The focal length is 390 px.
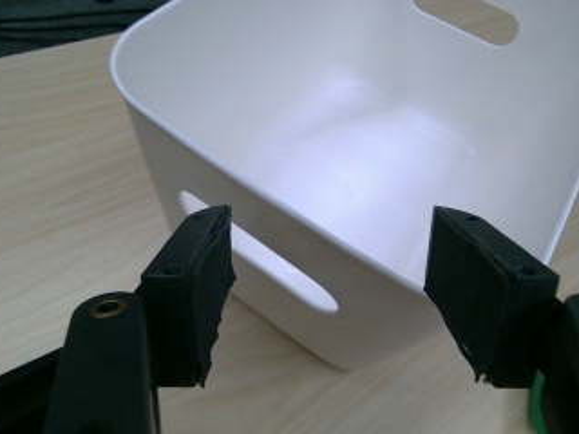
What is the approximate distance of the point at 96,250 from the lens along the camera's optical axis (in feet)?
0.876

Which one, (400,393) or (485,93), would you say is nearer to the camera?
(400,393)

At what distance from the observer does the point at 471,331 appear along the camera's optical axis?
3.21 inches

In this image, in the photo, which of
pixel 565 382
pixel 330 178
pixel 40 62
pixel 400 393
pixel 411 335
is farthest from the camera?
pixel 40 62

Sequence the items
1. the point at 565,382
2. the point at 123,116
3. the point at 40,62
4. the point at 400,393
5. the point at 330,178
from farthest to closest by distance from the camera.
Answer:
the point at 40,62 > the point at 123,116 > the point at 330,178 > the point at 400,393 > the point at 565,382

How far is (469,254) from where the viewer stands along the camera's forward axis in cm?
8.2

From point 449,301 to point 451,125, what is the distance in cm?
29.0

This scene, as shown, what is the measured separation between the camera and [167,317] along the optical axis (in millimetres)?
74

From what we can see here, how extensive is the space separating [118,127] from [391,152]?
0.745ft

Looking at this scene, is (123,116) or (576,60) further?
(123,116)

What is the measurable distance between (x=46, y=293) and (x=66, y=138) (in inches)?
5.15

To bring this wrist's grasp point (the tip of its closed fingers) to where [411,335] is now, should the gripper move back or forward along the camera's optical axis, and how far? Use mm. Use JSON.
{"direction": "forward", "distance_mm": 46}

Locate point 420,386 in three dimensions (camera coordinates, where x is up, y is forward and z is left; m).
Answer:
(-0.105, 0.242, -0.082)

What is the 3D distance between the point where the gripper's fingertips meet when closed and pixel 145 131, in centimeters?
9.7

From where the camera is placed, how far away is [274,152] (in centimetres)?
30.8

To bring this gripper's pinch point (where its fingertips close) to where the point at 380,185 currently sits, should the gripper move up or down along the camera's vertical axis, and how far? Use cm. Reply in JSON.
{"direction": "up", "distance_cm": 3.3}

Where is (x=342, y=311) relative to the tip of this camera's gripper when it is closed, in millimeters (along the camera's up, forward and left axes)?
(-32, 51, -10)

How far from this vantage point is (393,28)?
322 millimetres

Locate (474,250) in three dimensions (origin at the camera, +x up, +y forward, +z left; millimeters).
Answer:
(-7, 80, -38)

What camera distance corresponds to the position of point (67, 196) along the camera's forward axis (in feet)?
0.941

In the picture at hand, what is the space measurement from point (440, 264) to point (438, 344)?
0.620ft

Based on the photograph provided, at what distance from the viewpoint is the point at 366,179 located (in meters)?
0.311

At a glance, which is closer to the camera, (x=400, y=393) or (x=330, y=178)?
(x=400, y=393)

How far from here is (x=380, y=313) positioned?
144 millimetres

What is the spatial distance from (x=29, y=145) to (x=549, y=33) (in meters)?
0.394

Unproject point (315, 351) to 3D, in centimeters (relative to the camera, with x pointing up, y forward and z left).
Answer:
(-7.8, 22.7, -1.5)

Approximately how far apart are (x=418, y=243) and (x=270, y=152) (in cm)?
13.2
